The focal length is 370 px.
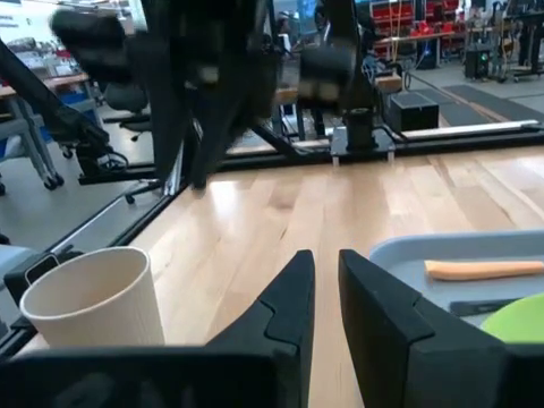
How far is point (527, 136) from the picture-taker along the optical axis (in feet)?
2.154

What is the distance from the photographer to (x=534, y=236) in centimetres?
36.0

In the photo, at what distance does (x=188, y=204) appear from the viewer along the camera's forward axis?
66.6 cm

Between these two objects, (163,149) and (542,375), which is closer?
(542,375)

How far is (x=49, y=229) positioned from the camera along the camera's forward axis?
301.4 centimetres

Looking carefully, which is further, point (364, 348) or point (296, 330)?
point (364, 348)

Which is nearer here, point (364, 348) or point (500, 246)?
point (364, 348)

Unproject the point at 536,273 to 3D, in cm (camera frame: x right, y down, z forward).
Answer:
(25.7, 6.8, 33.8)

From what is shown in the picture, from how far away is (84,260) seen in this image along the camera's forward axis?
28.9cm

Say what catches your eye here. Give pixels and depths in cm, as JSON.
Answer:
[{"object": "orange-handled fork", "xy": [501, 269], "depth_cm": 34.1}]

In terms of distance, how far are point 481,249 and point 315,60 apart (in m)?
0.279

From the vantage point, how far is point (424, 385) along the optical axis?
54mm

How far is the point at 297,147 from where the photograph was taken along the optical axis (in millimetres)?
778

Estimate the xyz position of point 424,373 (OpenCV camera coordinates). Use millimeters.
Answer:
(23, 26, 54)

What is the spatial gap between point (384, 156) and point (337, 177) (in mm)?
123

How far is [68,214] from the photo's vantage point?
10.746 feet

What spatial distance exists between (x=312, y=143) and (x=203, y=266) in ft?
1.506

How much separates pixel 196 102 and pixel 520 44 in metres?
5.784
